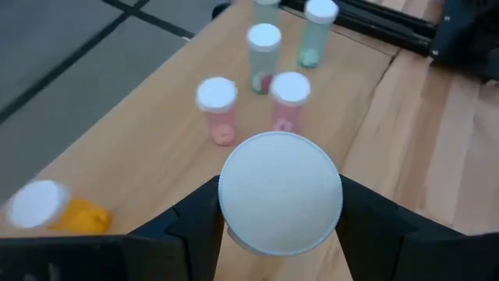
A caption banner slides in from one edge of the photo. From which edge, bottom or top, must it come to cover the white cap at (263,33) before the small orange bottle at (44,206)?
Top
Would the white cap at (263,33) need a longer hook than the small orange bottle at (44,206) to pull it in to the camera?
Yes
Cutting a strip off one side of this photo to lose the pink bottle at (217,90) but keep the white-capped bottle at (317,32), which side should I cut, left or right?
Left
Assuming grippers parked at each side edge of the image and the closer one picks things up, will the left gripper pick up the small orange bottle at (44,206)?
Yes
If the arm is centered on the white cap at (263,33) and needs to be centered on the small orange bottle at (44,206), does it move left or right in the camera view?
Left
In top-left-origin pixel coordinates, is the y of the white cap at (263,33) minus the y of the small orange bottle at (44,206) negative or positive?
Negative
